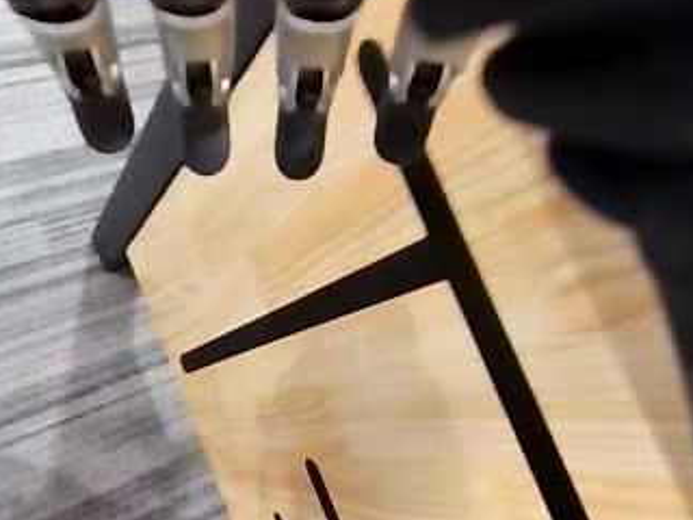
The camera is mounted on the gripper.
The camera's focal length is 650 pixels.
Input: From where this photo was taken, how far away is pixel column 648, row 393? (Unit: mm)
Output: It's about 236 mm away.
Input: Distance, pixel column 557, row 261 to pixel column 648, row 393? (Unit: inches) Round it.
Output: Around 2 in, point to point.
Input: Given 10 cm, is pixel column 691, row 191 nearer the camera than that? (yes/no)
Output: Yes.
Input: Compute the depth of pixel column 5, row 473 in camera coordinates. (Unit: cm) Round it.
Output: About 60 cm.
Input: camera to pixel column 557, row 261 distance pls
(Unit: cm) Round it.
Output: Its depth is about 25 cm.
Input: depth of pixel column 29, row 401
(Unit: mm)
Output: Approximately 623 mm.
